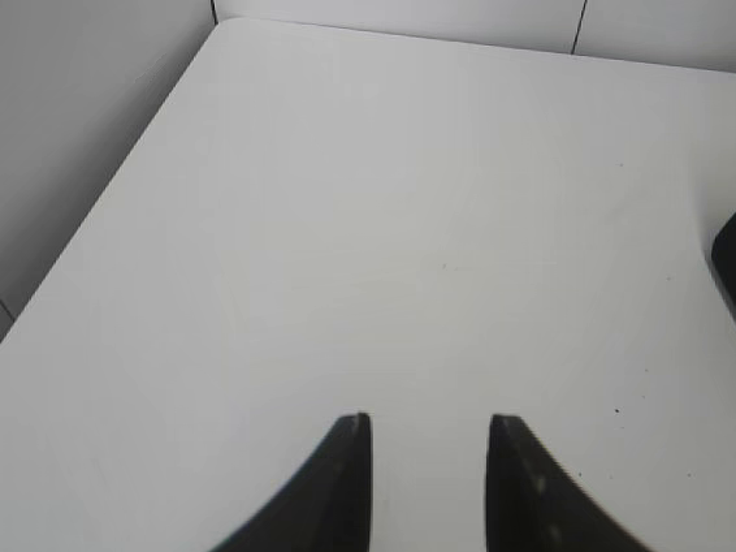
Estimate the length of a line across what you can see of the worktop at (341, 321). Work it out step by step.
Physical size ≈ 46.4 cm
Edge pixels: (18, 321), (732, 321)
Size in the image = 732 - 18 = 714 px
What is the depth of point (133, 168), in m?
0.507
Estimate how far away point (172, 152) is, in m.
0.524
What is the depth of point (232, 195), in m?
0.493
